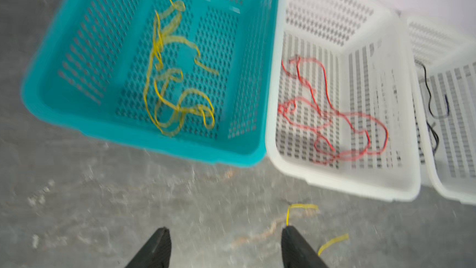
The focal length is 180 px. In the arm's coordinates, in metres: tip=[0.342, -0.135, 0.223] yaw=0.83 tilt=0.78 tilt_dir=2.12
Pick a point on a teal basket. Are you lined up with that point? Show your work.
Teal basket: pixel (83, 85)
Where the gripper would land, going straight down: (185, 207)
Offset right in the picture ≈ -0.141 m
Offset up in the picture ≈ 0.146 m
Picture right, in the arm's axes = (cos(yaw), sin(yaw)) = (cos(0.83), sin(0.83)) = (0.675, 0.738)
Picture up, in the arm's axes = (-sin(yaw), cos(yaw)) = (-0.738, 0.675)
Move = offset right · picture right + offset up · picture up = -0.141 · (0.675, 0.738) + 0.146 · (-0.738, 0.675) = (-0.203, -0.006) m
Goal = tip + move = (0.342, -0.135) + (-0.203, -0.006) = (0.139, -0.141) m
Length of the move = √((-0.203)² + (-0.006)²) = 0.203 m
Lined up (within 0.02 m)? 0.203 ≥ 0.02, so no
